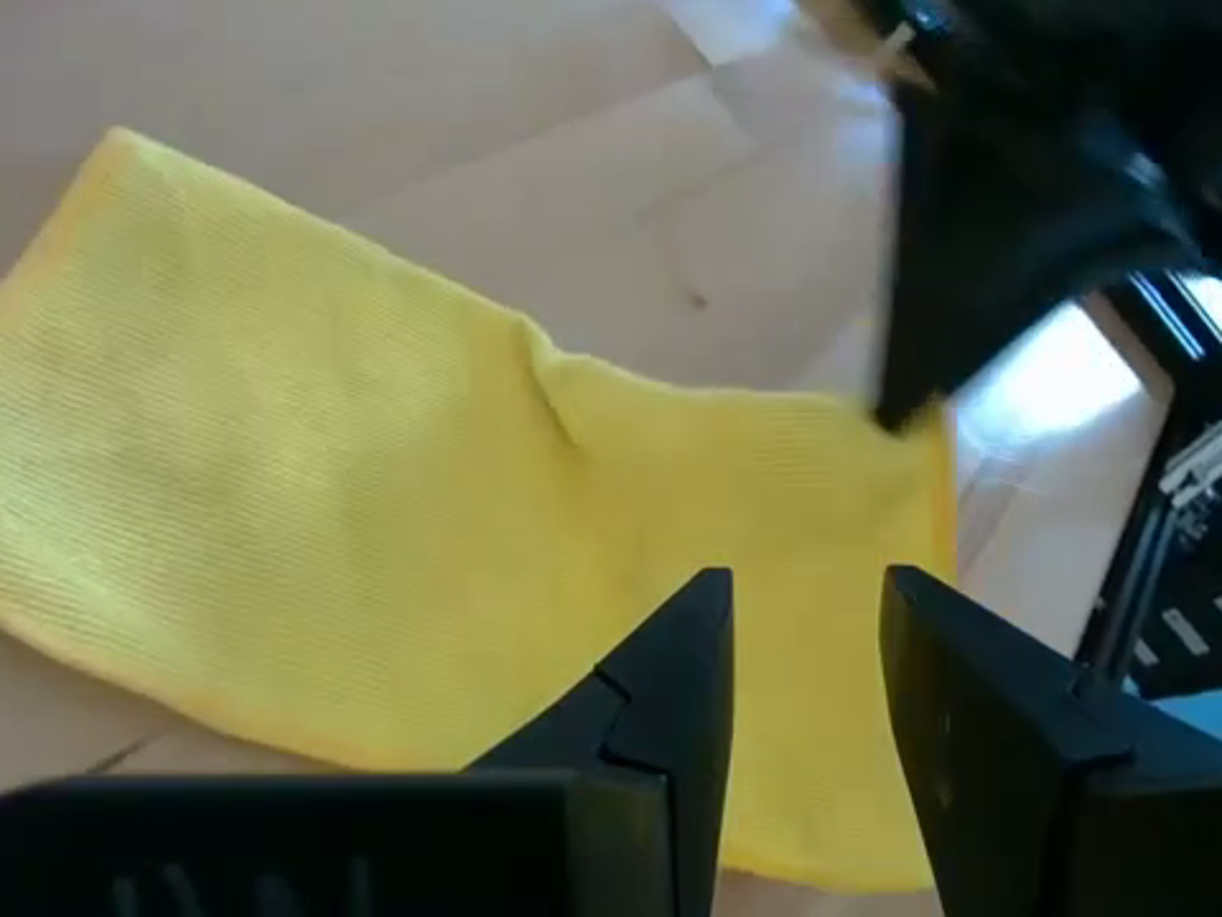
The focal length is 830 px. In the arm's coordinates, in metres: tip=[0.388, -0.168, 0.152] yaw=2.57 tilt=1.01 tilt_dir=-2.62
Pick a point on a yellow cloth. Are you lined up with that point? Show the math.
Yellow cloth: pixel (319, 508)
Where the gripper would land if it went straight down: (419, 767)
Offset right in the picture ≈ -0.039 m
Offset up in the picture ≈ 0.066 m
Picture right, in the arm's axes = (cos(yaw), sin(yaw)) = (cos(2.57), sin(2.57)) = (-0.841, 0.541)
Picture up, in the arm's axes = (-sin(yaw), cos(yaw)) = (-0.541, -0.841)
Move = offset right * picture right + offset up * picture up = -0.039 * (-0.841, 0.541) + 0.066 * (-0.541, -0.841) = (-0.003, -0.077) m
Target = tip + move = (0.388, -0.168) + (-0.003, -0.077) = (0.385, -0.245) m
Length of the move = sqrt((-0.003)^2 + (-0.077)^2) = 0.077 m
Lined up (within 0.02 m)? 0.077 >= 0.02, so no
